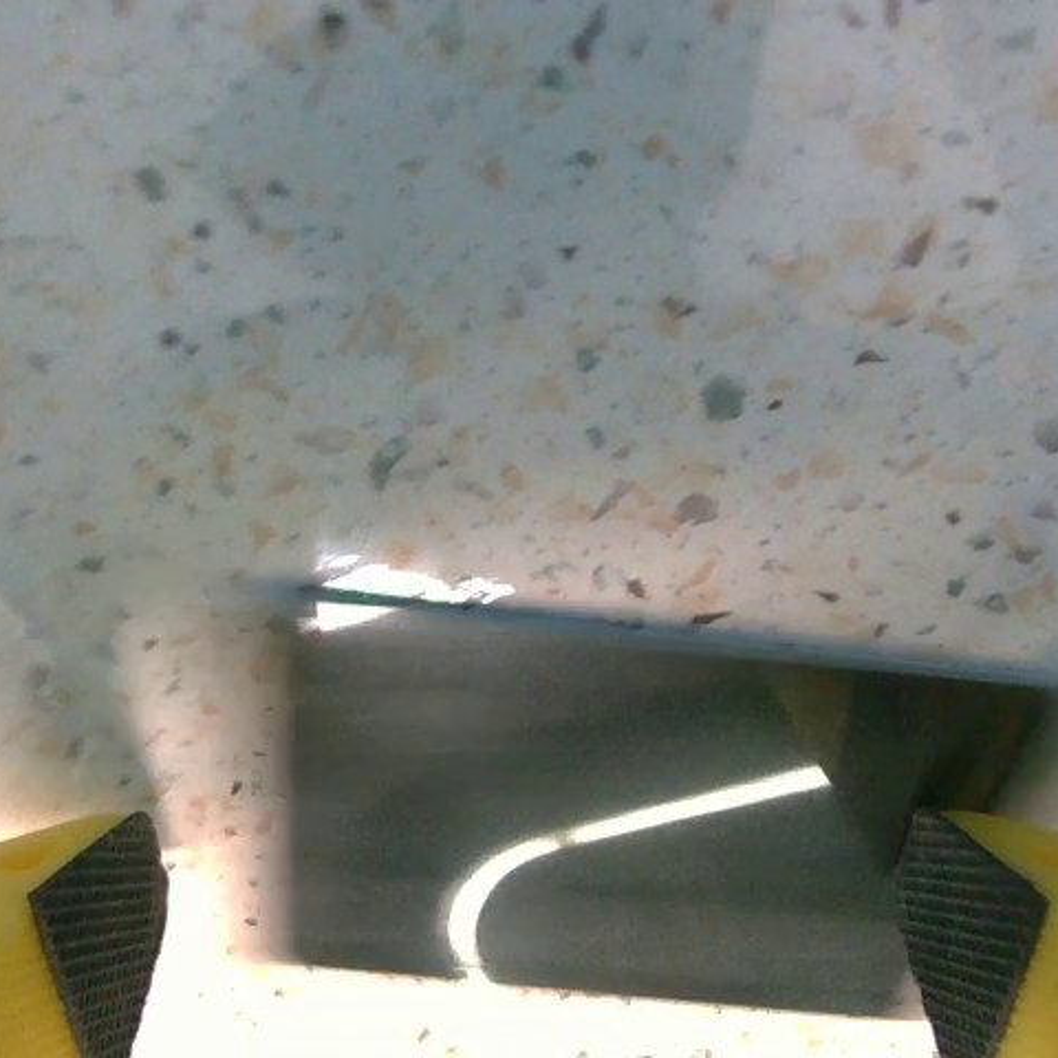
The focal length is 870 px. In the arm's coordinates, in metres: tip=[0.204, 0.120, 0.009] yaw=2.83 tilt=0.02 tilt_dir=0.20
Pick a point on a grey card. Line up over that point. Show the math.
Grey card: pixel (560, 849)
Where the gripper would land: (532, 837)
Gap right in the image ≈ 0.003 m
Gap up in the image ≈ -0.002 m
Image right, in the arm's axes = (cos(yaw), sin(yaw)) = (cos(2.83), sin(2.83)) = (-0.952, 0.307)
Image up, in the arm's axes = (-sin(yaw), cos(yaw)) = (-0.307, -0.952)
Move = gap right * image right + gap up * image up = 0.003 * (-0.952, 0.307) + (-0.002) * (-0.307, -0.952) = (-0.002, 0.003) m
New position = tip + move = (0.204, 0.120) + (-0.002, 0.003) = (0.202, 0.123) m
Distance to move = sqrt((-0.002)^2 + 0.003^2) = 0.004 m
Lined up to begin with (within 0.02 m)? 0.004 < 0.02, so yes
